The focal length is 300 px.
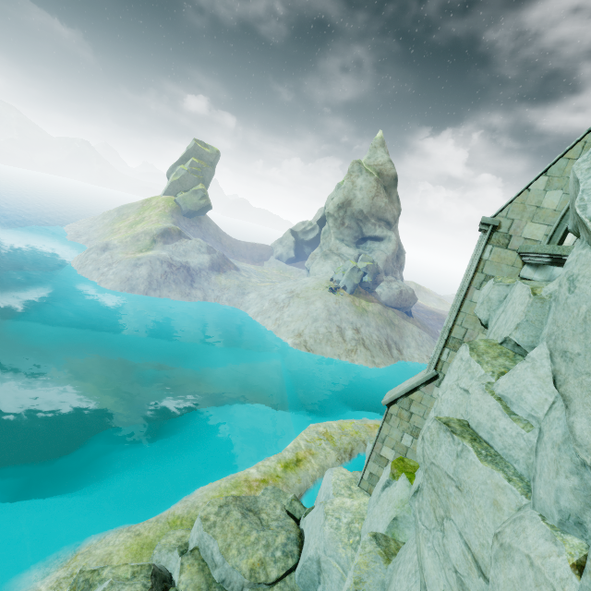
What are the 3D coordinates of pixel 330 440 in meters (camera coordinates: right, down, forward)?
(2.43, 10.20, 20.72)

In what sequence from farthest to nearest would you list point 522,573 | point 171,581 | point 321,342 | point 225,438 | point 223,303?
point 223,303
point 321,342
point 225,438
point 171,581
point 522,573

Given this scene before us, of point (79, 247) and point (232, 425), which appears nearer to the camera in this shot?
point (232, 425)

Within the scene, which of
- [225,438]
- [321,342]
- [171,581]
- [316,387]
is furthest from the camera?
[321,342]

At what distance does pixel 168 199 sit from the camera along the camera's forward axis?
6250 centimetres

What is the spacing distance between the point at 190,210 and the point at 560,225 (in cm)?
6443

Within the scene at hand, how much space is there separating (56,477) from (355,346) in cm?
2968

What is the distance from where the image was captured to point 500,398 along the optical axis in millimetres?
3318

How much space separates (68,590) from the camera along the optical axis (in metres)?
7.50

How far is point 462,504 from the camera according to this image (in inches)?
122

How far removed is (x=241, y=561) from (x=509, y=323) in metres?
9.48

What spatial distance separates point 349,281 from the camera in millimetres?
43219

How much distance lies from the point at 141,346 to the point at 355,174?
43334 mm

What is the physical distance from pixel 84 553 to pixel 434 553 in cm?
1434

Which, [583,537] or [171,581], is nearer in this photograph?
[583,537]

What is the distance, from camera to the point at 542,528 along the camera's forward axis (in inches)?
75.3

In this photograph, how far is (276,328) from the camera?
1524 inches

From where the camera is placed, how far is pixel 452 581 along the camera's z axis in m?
3.17

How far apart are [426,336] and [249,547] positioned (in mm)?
44291

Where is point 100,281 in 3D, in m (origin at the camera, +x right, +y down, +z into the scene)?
(-25.86, -1.90, 39.12)

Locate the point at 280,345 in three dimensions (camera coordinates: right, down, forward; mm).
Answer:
(-1861, 6147, 36094)

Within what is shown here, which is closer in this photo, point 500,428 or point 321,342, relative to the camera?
point 500,428

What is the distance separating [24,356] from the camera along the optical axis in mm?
29422
